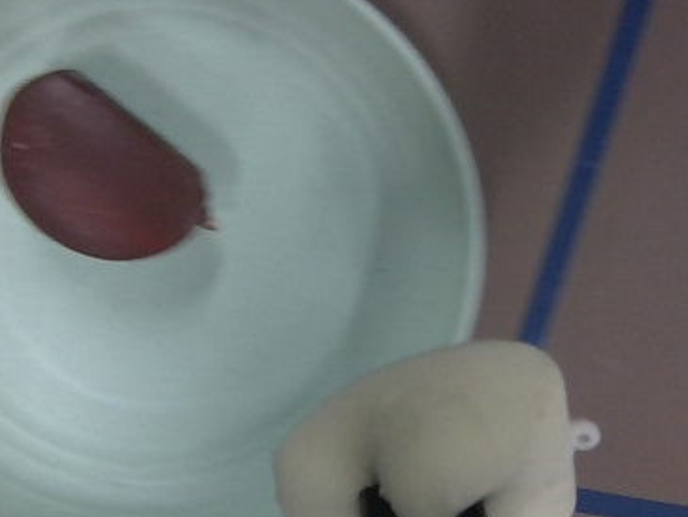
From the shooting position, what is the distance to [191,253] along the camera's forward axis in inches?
10.95

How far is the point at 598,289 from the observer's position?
29.6 centimetres

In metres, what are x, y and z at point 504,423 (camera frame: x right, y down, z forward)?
(0.028, 0.029, 0.156)

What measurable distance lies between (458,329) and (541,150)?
6.4 centimetres

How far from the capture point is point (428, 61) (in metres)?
0.270

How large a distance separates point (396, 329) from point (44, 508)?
127 millimetres

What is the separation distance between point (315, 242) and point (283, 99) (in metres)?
0.047

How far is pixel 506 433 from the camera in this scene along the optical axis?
0.509ft

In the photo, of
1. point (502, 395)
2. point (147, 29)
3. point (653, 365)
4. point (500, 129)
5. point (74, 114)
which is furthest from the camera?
point (653, 365)

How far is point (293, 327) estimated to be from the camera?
287 mm

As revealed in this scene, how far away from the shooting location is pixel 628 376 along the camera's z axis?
306 millimetres

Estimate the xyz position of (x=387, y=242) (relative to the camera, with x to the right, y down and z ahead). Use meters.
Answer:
(0.014, -0.005, 0.281)

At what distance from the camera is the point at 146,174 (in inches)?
9.18

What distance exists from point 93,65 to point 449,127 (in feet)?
0.354

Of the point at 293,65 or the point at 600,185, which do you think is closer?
the point at 293,65

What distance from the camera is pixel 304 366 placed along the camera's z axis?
0.291 m

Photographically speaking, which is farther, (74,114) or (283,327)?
(283,327)

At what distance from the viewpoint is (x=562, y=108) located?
0.913 ft

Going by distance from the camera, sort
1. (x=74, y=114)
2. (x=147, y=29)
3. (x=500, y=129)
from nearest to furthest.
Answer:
(x=74, y=114) → (x=147, y=29) → (x=500, y=129)

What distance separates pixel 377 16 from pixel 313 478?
0.457ft

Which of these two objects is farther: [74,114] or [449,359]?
[74,114]

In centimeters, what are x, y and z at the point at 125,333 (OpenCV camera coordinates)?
(-7.1, 2.4, 28.3)

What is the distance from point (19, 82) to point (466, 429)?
176 millimetres
